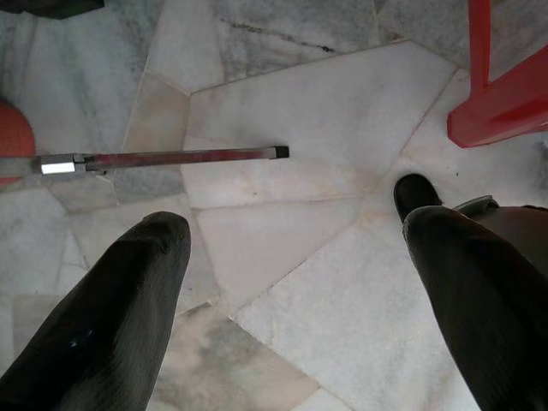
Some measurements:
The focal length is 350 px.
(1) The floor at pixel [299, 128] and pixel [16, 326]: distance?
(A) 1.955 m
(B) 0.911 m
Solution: B
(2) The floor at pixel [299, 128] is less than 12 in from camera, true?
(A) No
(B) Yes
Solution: A
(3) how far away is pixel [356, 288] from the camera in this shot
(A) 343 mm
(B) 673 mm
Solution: B
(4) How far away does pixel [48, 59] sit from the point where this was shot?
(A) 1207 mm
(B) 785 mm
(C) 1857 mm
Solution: B
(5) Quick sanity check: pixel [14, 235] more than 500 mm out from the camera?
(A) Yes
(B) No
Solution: A
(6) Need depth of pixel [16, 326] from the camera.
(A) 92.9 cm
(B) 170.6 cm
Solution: A
